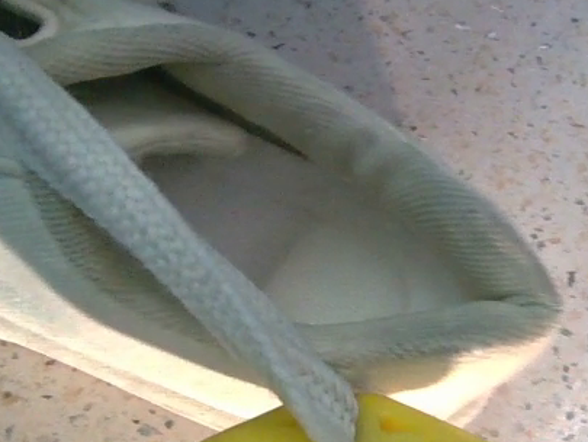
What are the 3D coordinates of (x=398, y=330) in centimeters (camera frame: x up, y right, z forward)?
(-1.8, 1.7, 9.2)

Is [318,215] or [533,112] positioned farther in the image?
[533,112]

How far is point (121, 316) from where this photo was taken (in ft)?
0.367

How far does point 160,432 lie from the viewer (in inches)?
6.23

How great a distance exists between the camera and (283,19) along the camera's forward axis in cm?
20.1

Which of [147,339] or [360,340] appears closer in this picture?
[360,340]

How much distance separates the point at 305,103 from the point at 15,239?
61 millimetres

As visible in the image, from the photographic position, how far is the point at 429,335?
0.091m

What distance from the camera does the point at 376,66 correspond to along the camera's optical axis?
0.649ft

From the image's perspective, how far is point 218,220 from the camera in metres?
0.175

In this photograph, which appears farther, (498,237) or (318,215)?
(318,215)

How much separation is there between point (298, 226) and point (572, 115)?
0.110 meters

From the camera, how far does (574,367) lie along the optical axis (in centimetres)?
17.0

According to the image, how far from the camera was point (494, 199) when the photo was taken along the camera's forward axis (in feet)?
0.608

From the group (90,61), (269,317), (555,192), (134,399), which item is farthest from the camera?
(555,192)

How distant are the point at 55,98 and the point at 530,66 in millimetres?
175

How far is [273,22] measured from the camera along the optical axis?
7.87 inches

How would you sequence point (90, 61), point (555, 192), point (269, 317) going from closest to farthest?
point (269, 317)
point (90, 61)
point (555, 192)

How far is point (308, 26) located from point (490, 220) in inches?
4.97

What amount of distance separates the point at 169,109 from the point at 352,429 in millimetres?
97

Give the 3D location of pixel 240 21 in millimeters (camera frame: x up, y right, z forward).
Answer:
(70, -18, 199)

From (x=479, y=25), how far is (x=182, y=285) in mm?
174

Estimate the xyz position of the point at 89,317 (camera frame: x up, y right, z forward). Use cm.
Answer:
(-1.9, -3.9, 11.3)
